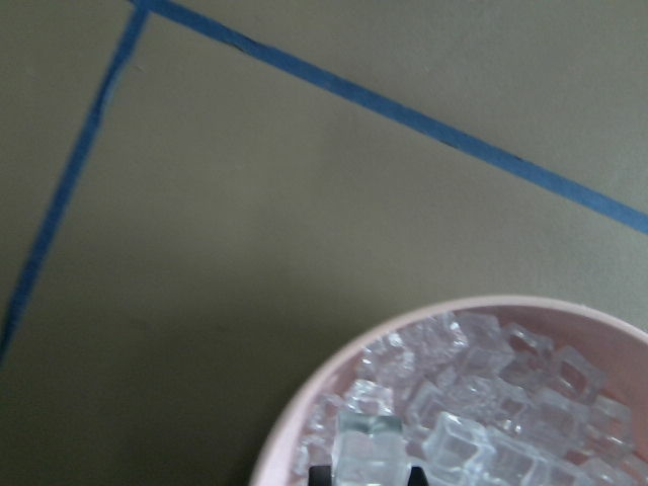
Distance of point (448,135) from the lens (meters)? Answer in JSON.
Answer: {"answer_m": 0.270}
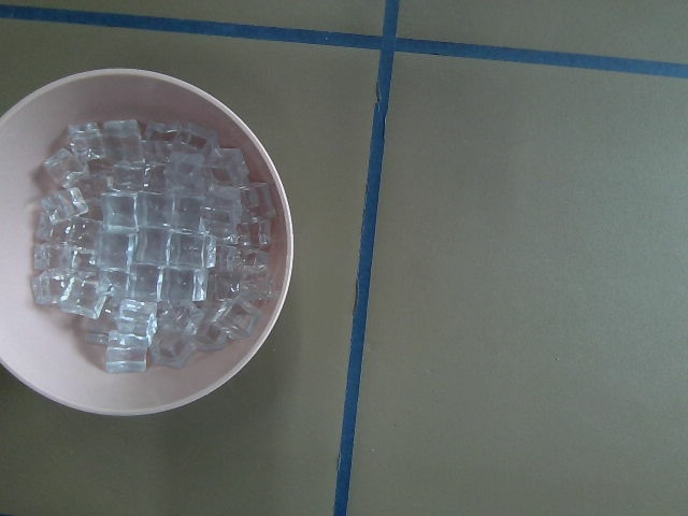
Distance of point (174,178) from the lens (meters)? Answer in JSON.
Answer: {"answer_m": 0.332}
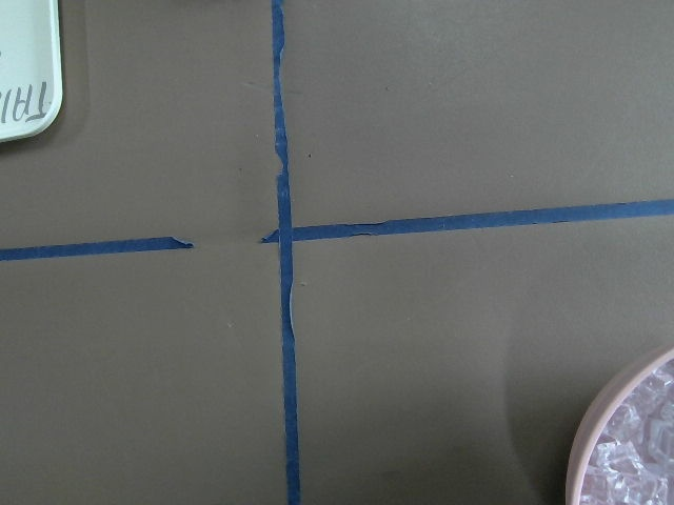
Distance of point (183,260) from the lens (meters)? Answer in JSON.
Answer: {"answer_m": 0.376}
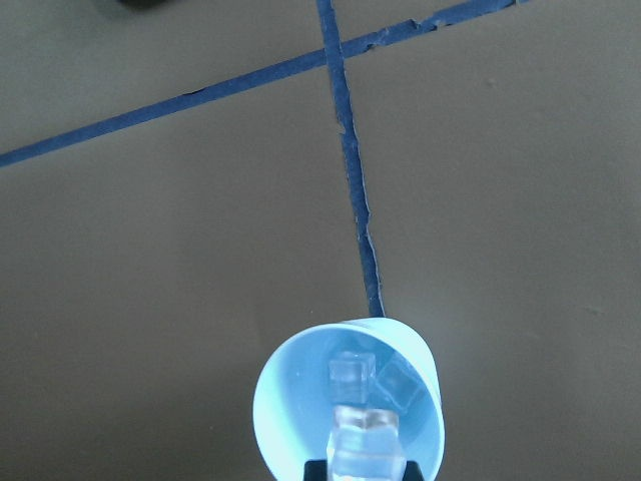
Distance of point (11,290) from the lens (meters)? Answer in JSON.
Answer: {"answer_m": 0.351}
